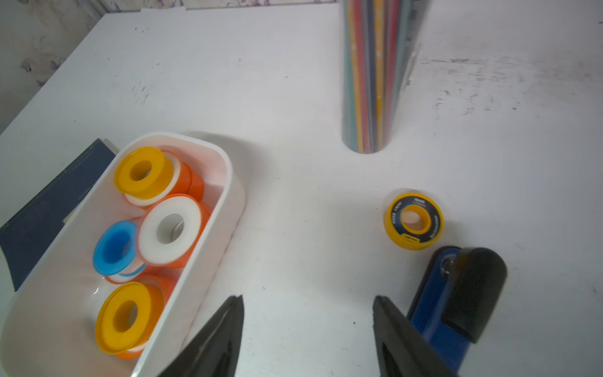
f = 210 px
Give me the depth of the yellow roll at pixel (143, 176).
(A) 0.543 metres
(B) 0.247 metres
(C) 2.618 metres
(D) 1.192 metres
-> (B)
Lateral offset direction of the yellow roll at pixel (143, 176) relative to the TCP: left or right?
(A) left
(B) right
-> (A)
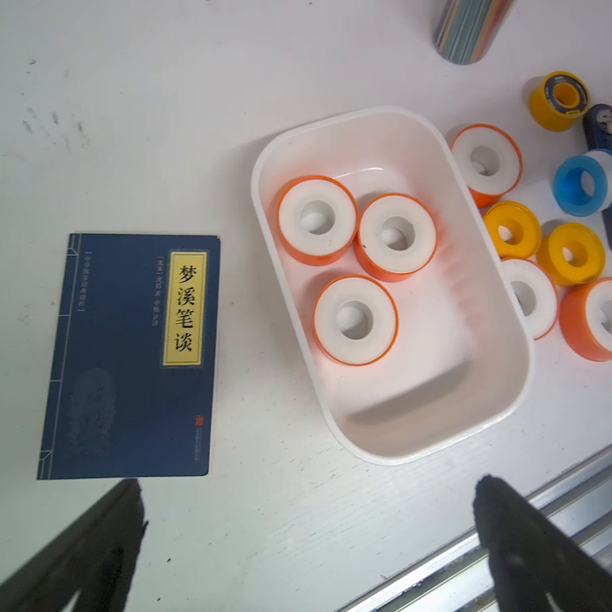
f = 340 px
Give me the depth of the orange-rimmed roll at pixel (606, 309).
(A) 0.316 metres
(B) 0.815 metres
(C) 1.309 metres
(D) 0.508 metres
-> (A)
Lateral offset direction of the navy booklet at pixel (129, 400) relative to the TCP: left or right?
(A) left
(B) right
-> (A)
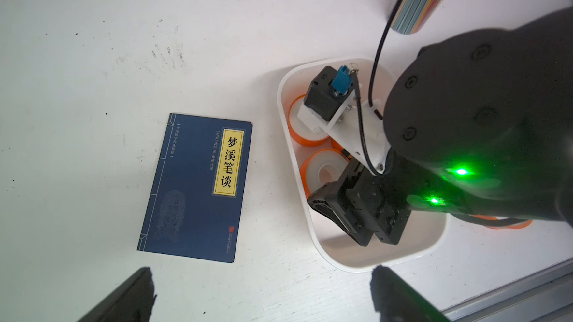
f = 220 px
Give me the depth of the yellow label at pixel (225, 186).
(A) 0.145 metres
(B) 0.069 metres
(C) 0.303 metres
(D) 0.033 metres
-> (C)
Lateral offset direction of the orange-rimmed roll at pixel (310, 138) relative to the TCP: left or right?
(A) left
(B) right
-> (B)
